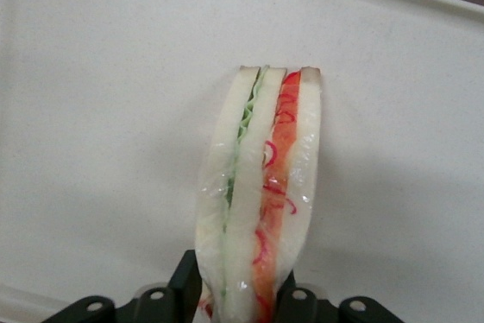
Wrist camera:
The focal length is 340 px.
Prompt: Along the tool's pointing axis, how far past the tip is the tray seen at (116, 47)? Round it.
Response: I'd say 5 cm.

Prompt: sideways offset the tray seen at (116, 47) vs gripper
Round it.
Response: Should be 7 cm to the left.

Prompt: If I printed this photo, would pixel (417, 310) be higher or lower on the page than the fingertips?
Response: In the photo, pixel (417, 310) appears lower than the fingertips.

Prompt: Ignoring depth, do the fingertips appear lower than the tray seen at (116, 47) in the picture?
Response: Yes.

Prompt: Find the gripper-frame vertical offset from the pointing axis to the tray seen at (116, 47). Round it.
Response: Move 11 cm up.

